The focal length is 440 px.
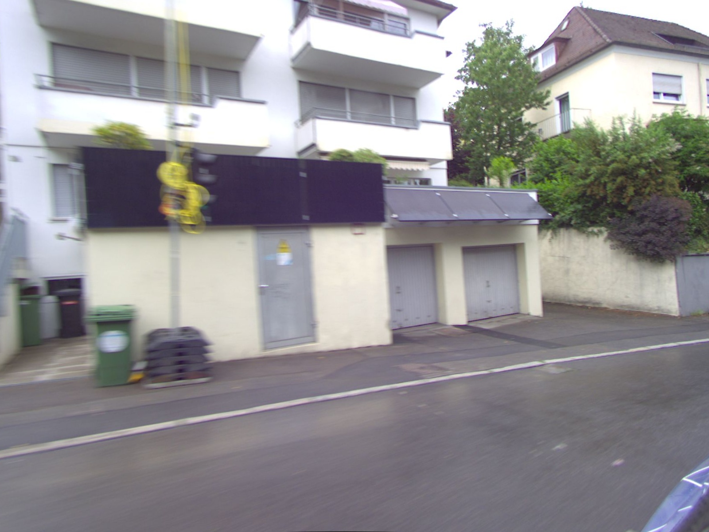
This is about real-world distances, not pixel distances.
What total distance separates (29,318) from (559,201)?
15.9m

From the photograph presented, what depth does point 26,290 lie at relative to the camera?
9.12 meters

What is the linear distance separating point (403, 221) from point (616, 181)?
7740 mm

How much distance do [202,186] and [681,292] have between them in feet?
44.3

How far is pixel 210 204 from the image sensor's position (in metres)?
6.99

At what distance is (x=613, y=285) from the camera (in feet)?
47.8

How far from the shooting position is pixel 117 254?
645cm

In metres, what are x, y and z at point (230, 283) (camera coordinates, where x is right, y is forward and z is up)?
(-2.08, 7.31, -0.29)

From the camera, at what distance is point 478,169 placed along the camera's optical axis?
21.2 meters

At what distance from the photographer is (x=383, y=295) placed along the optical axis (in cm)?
1077

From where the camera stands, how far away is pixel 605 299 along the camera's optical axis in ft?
48.5

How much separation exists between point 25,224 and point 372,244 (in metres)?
7.67

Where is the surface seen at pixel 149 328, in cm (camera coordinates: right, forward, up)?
(-313, 666, -92)

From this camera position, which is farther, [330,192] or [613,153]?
[613,153]

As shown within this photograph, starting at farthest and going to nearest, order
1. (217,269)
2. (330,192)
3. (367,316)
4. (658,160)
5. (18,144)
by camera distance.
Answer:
(658,160)
(18,144)
(367,316)
(330,192)
(217,269)

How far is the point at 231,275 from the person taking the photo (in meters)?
7.29

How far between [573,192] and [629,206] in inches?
74.2

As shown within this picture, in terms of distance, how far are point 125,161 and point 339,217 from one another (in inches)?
143

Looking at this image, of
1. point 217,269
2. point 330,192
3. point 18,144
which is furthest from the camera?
point 18,144

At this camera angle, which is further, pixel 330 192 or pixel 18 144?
pixel 18 144

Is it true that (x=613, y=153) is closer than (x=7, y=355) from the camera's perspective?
No

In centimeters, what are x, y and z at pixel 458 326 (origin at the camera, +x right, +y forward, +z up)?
(256, 1099, -146)

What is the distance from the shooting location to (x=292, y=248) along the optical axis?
7.91 meters
